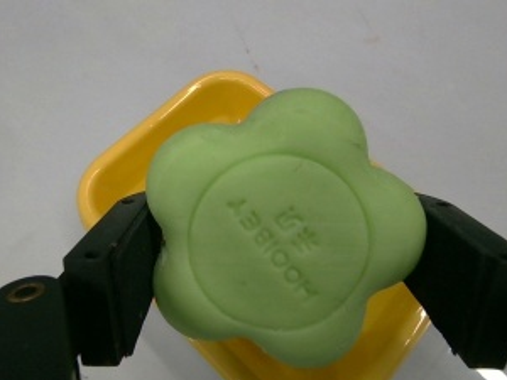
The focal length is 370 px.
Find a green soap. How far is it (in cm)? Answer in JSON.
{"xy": [291, 223], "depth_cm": 7.3}
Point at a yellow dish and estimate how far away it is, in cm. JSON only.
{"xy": [222, 97], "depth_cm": 16.6}
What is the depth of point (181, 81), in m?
0.206
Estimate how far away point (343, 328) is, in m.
0.075
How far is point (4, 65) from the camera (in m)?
0.217
